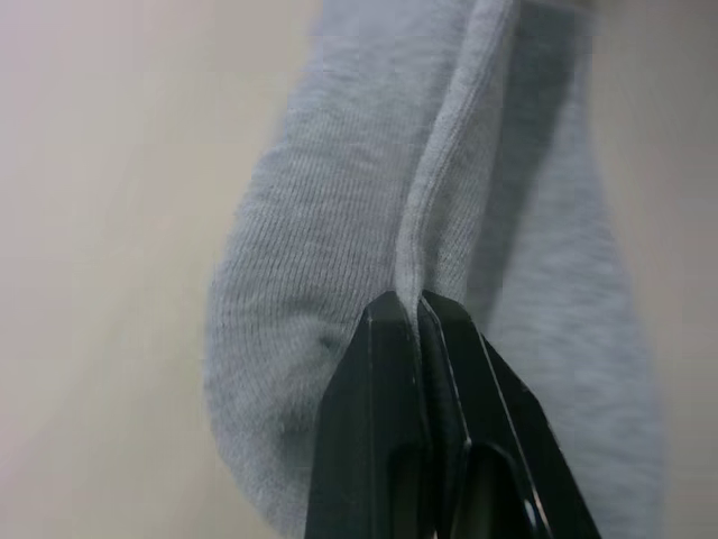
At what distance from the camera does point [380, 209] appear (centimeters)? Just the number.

10.3

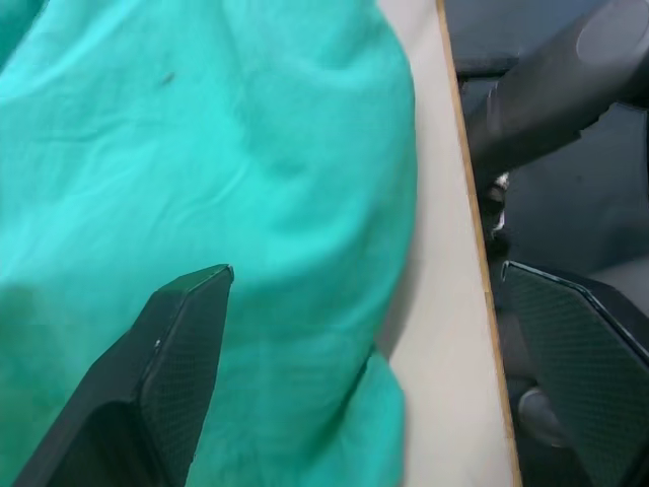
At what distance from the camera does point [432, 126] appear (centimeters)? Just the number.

21.3

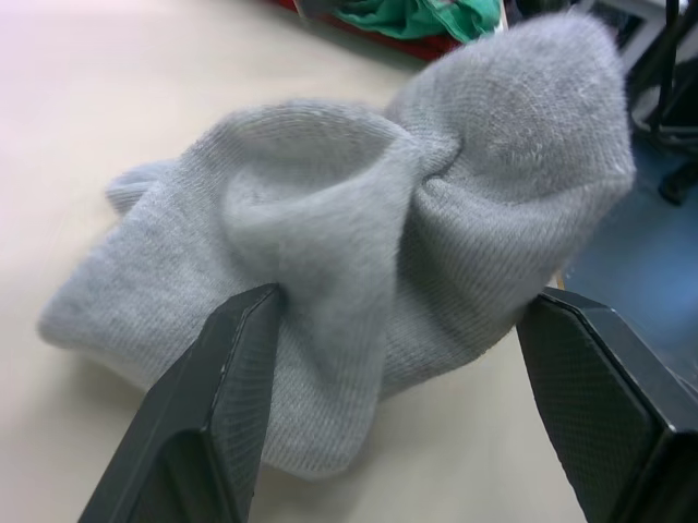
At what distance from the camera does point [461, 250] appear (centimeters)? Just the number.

8.2

